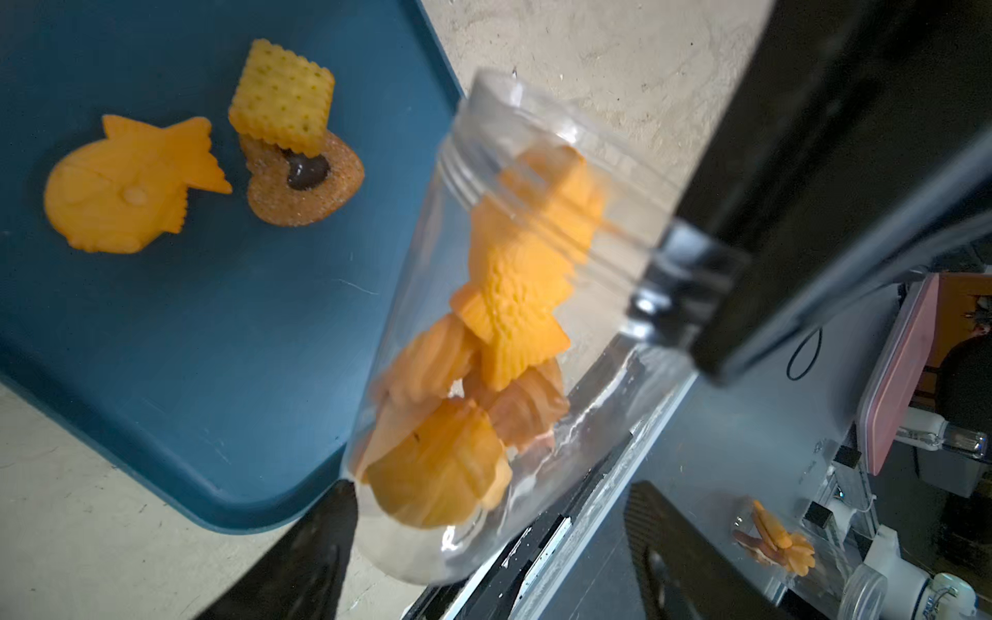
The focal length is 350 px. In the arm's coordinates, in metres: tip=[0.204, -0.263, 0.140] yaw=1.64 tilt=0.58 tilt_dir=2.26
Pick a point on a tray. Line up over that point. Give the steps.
Tray: pixel (194, 352)
Where the gripper would land: (393, 370)
Error right in the picture: about -0.090 m
Error up in the picture: about 0.023 m
Picture right, in the arm's axes = (cos(yaw), sin(yaw)) = (cos(1.64), sin(1.64)) = (-0.069, 0.998)
Picture up, in the arm's axes = (-sin(yaw), cos(yaw)) = (-0.998, -0.069)
Move = error right * picture right + error up * picture up = -0.090 * (-0.069, 0.998) + 0.023 * (-0.998, -0.069) = (-0.017, -0.091) m
Goal = tip + move = (0.204, -0.263) + (-0.017, -0.091) = (0.187, -0.354) m
Length of the move = sqrt((-0.017)^2 + (-0.091)^2) = 0.093 m
Lined up already (within 0.02 m)? 0.093 >= 0.02, so no
